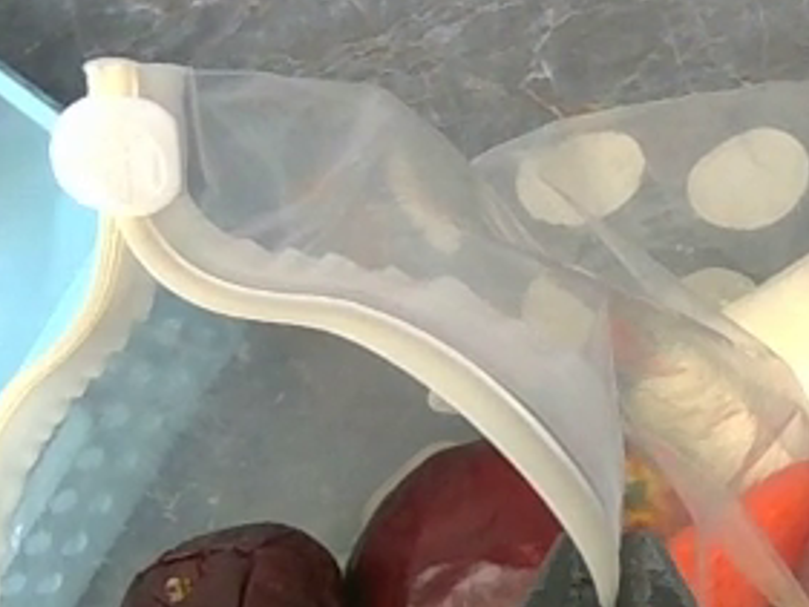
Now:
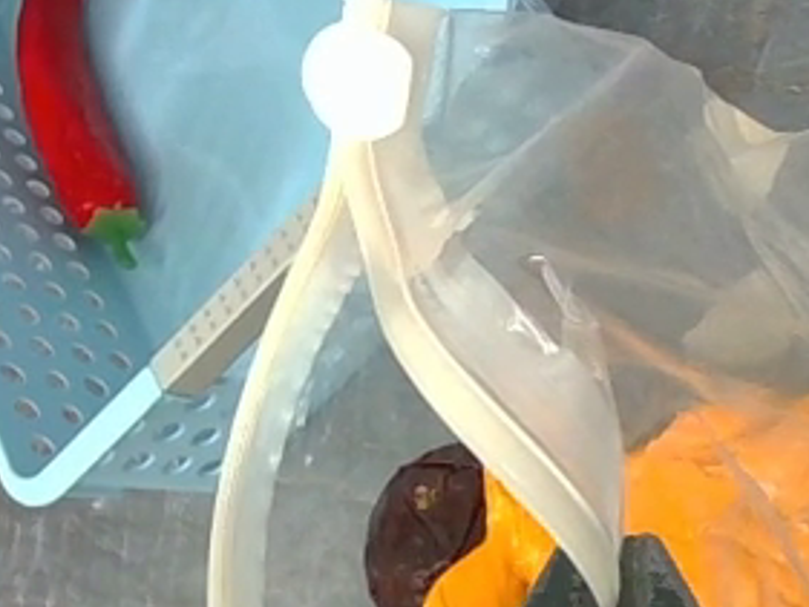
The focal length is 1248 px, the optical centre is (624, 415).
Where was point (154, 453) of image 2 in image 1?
out of view
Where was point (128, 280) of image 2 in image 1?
out of view
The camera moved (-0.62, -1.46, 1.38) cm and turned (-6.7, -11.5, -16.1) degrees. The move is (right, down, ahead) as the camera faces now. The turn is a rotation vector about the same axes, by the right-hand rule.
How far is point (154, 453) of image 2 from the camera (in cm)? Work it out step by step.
In image 1: out of view, so can't triangulate
Depth by eye ≈ 37.4 cm
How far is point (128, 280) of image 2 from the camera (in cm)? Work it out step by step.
In image 1: out of view, so can't triangulate
Depth by eye ≈ 46.7 cm
